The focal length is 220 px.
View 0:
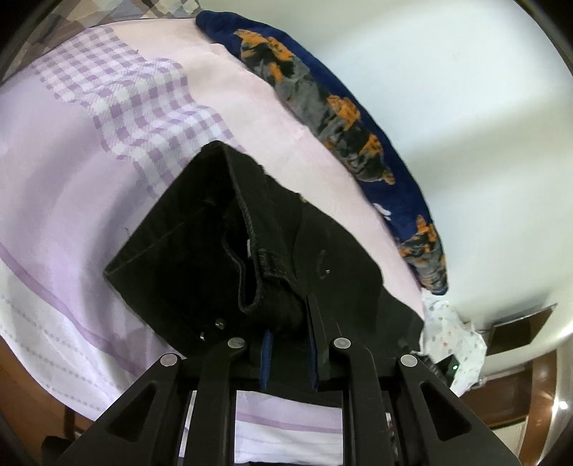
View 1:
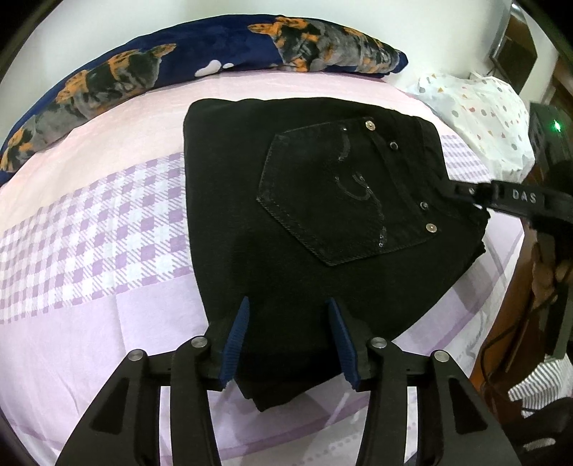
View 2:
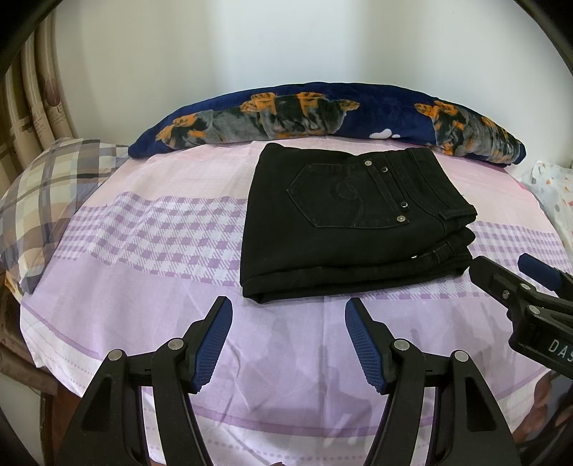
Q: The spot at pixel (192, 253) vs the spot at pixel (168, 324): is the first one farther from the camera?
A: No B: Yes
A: B
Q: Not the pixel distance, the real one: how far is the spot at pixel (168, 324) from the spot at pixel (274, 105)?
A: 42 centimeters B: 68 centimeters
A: A
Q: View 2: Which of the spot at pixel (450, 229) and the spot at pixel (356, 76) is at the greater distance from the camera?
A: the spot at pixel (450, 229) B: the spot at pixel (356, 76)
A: B
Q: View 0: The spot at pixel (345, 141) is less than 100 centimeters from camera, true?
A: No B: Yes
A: B
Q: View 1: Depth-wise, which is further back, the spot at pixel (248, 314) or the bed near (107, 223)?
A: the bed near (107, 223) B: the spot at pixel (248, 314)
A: A
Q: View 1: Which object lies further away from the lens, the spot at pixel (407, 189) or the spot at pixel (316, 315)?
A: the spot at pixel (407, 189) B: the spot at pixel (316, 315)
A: A
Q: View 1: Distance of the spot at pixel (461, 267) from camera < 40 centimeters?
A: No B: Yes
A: B
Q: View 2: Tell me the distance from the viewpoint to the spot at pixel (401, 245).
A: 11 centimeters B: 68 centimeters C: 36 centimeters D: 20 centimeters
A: D
